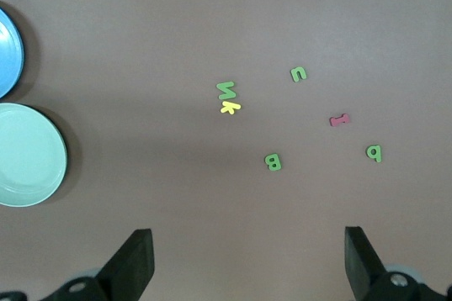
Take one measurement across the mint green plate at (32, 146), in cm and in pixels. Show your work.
Real size ~ 18.0 cm
Edge pixels: (33, 110), (33, 204)
Apparent size = 204 - 110 = 94 px
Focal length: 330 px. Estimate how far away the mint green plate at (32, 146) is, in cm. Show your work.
Distance = focal length * real size / apparent size = 330 * 18.0 / 94 = 63.2 cm
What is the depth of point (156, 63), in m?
0.593
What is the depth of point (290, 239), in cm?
63.3
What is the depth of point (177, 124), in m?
0.607
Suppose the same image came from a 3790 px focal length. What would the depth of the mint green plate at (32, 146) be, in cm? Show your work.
Distance = focal length * real size / apparent size = 3790 * 18.0 / 94 = 725.7 cm
